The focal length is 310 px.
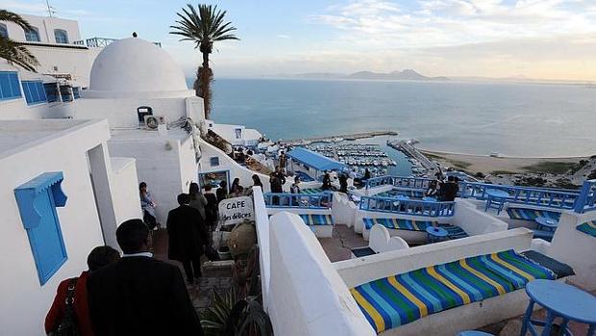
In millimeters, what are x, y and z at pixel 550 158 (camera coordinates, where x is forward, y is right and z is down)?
(53219, 44025, -1677)

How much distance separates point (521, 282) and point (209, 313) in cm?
410

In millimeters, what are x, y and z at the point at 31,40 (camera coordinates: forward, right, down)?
(26734, -23380, -11121)

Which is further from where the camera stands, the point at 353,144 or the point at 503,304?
the point at 353,144

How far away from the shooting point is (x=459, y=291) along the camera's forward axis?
3.62 meters

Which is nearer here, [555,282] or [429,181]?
[555,282]

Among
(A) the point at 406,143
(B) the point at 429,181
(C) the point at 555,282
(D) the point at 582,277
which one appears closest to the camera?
(C) the point at 555,282

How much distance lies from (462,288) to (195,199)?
15.6 feet

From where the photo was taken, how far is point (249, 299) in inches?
125

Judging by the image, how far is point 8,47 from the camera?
34.5 feet

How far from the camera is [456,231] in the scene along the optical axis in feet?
23.9

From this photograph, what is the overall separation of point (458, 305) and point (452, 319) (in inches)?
8.2

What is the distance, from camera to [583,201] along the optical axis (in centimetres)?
510

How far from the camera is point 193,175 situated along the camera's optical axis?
425 inches

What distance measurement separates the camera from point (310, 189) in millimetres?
14594

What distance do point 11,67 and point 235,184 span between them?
11.1 meters

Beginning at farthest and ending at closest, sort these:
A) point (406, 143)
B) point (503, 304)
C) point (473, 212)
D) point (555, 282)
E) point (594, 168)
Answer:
point (406, 143), point (594, 168), point (473, 212), point (503, 304), point (555, 282)

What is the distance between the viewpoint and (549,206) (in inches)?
311

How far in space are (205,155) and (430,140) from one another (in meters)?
73.9

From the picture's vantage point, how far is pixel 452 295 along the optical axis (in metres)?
3.56

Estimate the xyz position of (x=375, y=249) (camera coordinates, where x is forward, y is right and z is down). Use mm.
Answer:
(6078, 1542, 1628)

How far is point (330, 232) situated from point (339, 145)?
49839mm

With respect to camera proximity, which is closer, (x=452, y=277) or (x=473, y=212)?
(x=452, y=277)
